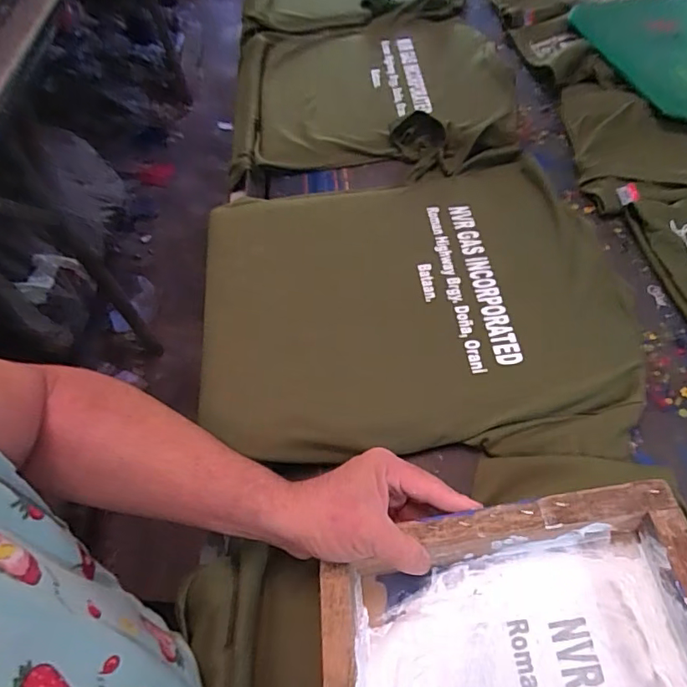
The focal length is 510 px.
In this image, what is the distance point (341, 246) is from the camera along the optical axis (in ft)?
2.21

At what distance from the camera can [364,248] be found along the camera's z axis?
0.67 meters

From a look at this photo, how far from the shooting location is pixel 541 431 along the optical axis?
19.43 inches

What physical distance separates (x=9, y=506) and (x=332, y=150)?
66.8 centimetres

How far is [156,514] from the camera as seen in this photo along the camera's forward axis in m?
0.42

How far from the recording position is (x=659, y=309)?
22.74 inches

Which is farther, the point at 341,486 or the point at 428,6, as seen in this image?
the point at 428,6

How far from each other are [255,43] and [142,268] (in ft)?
3.99

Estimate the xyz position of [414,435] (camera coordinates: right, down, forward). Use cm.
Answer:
(7.4, 9.3, 50.3)

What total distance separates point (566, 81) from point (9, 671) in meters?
1.01

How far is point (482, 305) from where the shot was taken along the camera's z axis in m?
0.59

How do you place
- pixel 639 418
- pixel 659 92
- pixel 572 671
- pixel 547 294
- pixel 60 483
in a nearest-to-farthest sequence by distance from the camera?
pixel 572 671 → pixel 60 483 → pixel 639 418 → pixel 547 294 → pixel 659 92

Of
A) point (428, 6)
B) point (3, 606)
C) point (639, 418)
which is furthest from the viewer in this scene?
point (428, 6)

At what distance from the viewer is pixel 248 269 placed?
25.56 inches

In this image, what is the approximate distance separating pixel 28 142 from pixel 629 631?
61.57 inches

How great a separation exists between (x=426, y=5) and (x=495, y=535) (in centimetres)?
104.6

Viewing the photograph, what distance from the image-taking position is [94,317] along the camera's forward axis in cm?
169.0

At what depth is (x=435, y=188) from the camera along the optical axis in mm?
727

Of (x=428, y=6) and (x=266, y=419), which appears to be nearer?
(x=266, y=419)

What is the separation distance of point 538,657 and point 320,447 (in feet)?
0.85

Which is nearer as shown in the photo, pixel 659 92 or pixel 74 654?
pixel 74 654

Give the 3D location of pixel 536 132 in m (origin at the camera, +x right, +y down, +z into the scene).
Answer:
(0.316, -0.340, 0.808)

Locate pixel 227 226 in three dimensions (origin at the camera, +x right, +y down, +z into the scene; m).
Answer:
(-0.152, -0.156, 0.704)
